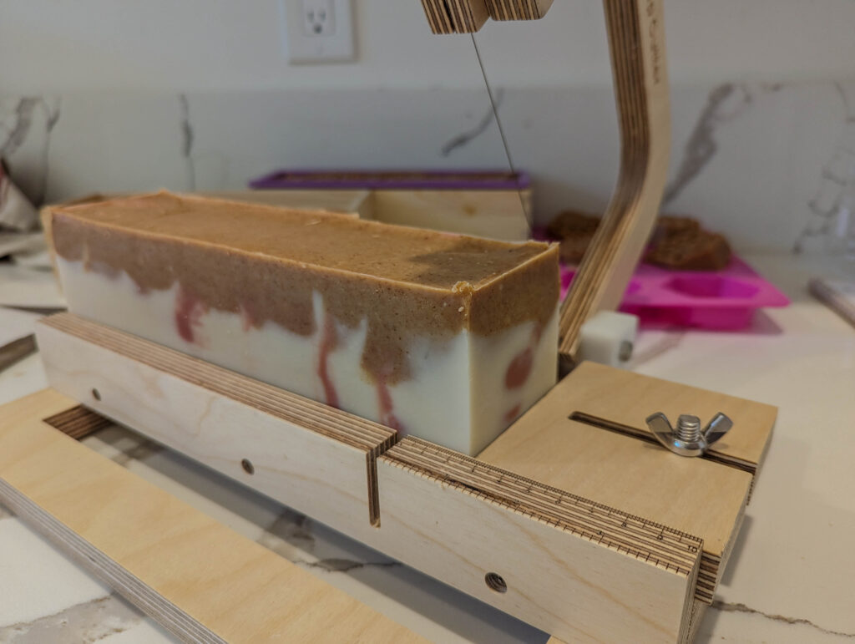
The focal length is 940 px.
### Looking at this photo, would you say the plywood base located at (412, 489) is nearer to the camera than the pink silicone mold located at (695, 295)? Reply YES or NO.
YES

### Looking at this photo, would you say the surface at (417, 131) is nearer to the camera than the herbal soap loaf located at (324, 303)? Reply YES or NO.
NO

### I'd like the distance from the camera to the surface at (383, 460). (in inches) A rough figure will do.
roughly 15 in

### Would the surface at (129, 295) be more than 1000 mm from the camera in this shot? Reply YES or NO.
NO

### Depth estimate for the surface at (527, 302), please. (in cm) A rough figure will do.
roughly 41 cm

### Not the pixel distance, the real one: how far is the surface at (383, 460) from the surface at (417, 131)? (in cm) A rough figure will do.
roughly 47 cm

